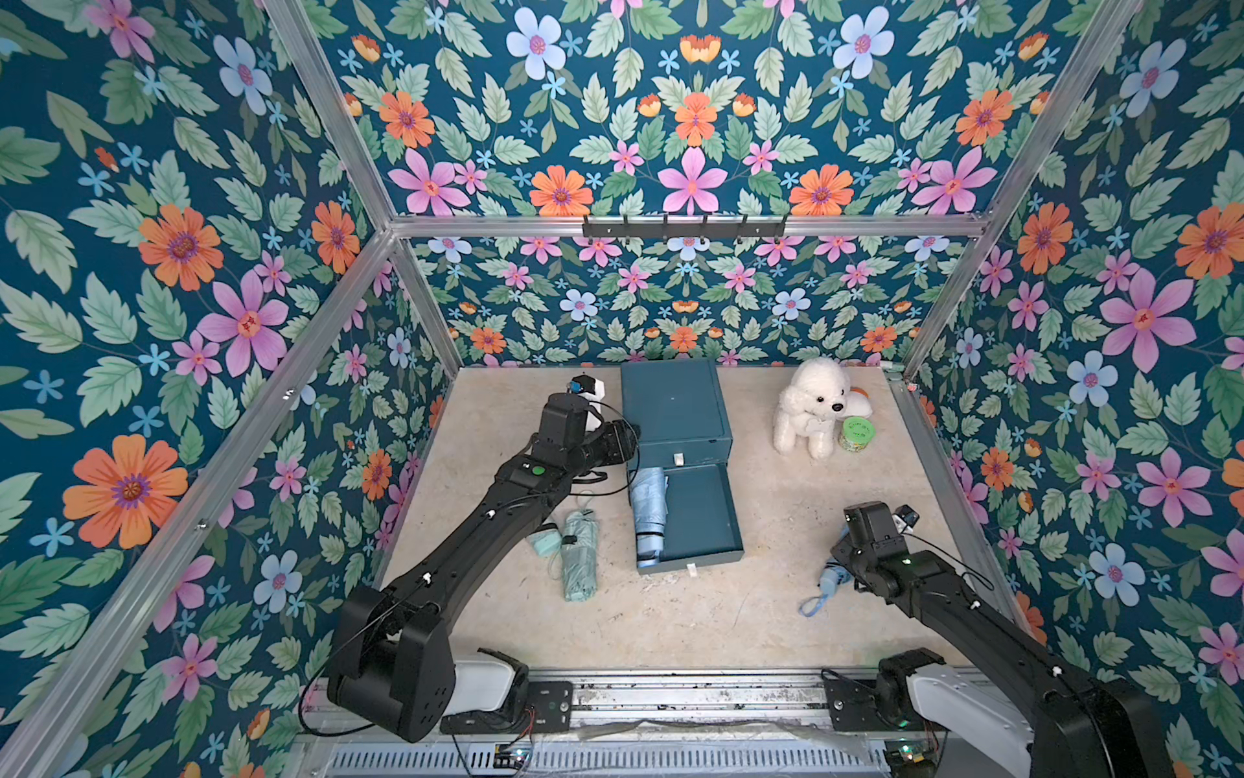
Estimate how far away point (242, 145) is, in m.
0.644
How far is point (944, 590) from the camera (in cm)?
57.2
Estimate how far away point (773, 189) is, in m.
0.912
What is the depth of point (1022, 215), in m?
0.888
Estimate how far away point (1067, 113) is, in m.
0.780
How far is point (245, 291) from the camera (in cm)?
64.9
